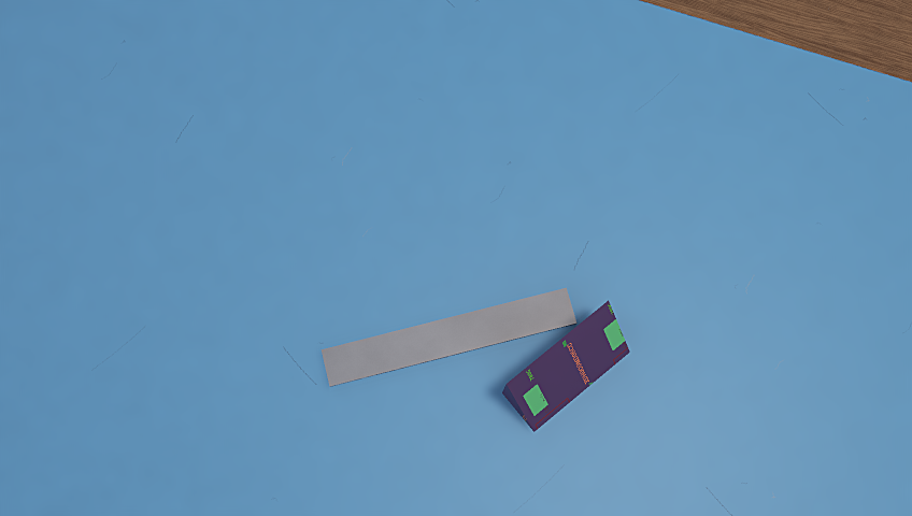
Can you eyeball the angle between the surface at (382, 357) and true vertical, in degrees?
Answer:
90
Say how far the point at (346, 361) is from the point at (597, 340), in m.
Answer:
0.21
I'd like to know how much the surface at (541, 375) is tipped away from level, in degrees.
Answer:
54
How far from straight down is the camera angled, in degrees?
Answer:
15
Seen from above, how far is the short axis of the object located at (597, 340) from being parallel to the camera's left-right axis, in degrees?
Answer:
47
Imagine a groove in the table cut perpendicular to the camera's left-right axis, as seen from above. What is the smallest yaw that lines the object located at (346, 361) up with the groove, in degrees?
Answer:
72
